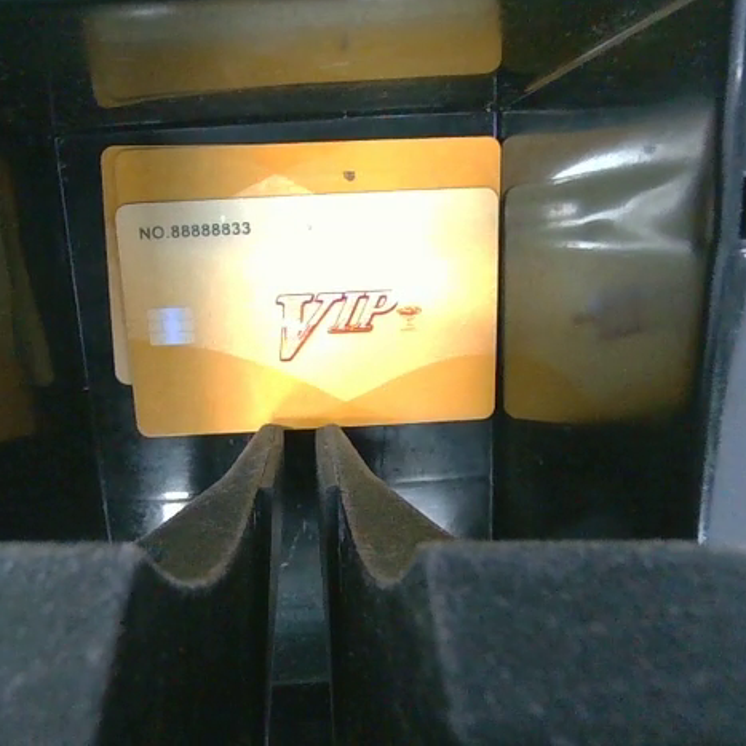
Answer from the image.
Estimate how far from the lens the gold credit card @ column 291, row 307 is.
14.2 centimetres
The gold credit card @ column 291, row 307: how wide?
8.5 centimetres
